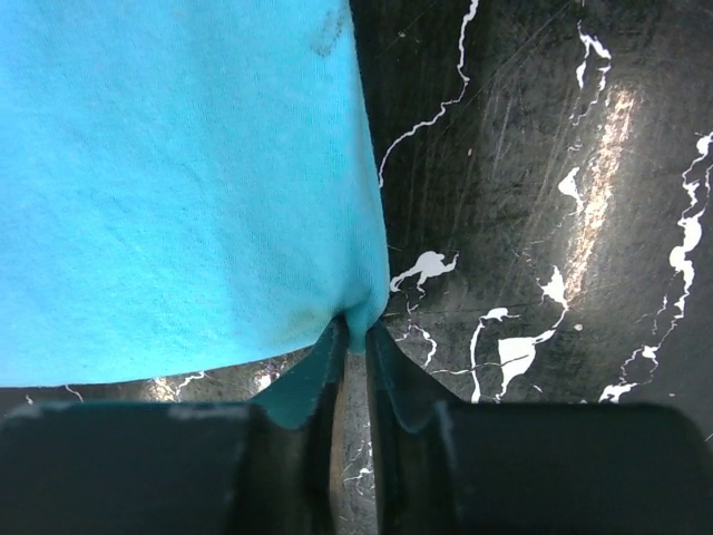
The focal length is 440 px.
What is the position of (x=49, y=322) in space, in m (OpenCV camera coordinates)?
(-0.104, 0.017, 0.144)

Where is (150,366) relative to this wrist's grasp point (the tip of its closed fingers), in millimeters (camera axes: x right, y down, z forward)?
(-73, 14, 5)

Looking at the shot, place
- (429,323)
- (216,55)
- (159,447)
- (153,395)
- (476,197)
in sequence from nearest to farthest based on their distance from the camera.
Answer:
(159,447)
(216,55)
(476,197)
(429,323)
(153,395)

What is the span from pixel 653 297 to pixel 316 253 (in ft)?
0.360

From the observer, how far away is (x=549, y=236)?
0.133 meters

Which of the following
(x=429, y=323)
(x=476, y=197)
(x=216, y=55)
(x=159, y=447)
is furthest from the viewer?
(x=429, y=323)

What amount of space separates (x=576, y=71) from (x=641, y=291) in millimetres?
74

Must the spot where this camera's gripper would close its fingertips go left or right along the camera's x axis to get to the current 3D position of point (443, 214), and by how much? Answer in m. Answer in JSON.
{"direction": "right", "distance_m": 0.027}

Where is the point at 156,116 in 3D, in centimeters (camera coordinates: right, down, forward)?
(-5.4, -4.1, 11.4)

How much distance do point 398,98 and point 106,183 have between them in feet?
0.279

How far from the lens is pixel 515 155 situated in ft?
0.400

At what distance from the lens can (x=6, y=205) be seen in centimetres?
12.5

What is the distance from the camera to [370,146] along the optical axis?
4.70 inches

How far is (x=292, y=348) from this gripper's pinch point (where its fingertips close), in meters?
0.023

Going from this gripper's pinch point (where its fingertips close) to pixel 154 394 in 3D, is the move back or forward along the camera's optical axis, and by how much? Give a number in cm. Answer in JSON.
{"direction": "forward", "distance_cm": 2.6}

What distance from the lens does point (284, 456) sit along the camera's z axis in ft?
0.157

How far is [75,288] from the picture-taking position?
13.8 cm

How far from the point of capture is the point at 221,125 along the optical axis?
115 mm

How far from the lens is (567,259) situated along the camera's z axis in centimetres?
13.6

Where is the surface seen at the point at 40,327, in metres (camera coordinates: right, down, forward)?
(-0.108, 0.018, 0.145)

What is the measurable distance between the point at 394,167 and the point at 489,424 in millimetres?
101

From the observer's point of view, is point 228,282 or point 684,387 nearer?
point 228,282

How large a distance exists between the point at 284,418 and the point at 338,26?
0.090m

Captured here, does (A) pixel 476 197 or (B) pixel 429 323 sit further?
(B) pixel 429 323

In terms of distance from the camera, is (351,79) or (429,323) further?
(429,323)

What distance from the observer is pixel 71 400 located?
17.9 cm

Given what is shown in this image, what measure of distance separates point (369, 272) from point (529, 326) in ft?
0.197
